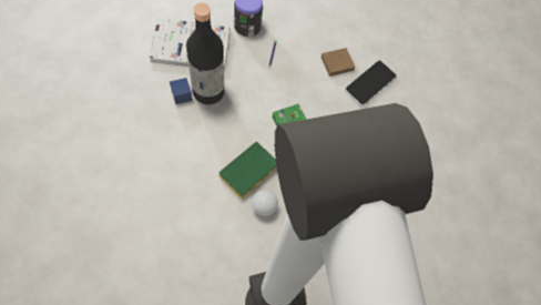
The ball seen at x=264, y=202 — depth? -> I'd say 1.017 m.
Point x=371, y=285 is how far from the ball seen at x=264, y=202? -> It's about 0.747 m.
Please give distance of the phone seen at x=370, y=83 from the jar seen at x=247, y=13. -> Roughly 0.354 m.
How far would I have to move to get from point x=354, y=68 to the box seen at x=337, y=62 in a straight line? -> Roughly 0.046 m in a straight line.
What's the camera depth reading for the box seen at x=337, y=62? -> That's 1.211 m.
Along the viewing direction, how far away is point x=247, y=29? -> It's about 1.207 m away.
Along the viewing direction, how far away is the jar seen at x=247, y=13? -> Looks like 1.156 m.
